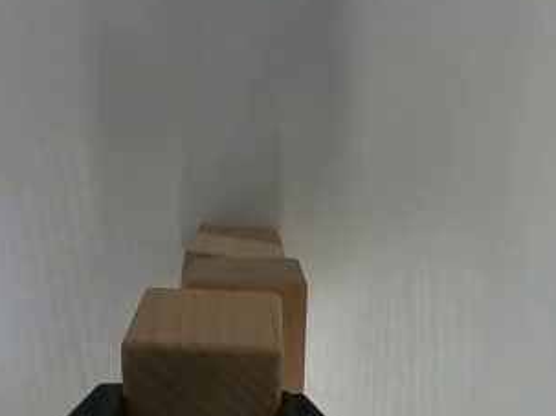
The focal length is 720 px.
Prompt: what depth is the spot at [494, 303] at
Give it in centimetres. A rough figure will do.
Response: It's 27 cm away.

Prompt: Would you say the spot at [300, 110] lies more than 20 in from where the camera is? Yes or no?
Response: No

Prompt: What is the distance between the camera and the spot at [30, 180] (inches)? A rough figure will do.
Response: About 10 in from the camera.

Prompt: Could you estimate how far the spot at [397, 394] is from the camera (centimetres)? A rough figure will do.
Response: Approximately 27 cm.

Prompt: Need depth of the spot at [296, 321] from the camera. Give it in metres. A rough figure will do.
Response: It's about 0.18 m away.

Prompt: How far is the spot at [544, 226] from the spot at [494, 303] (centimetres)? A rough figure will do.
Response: Roughly 3 cm.

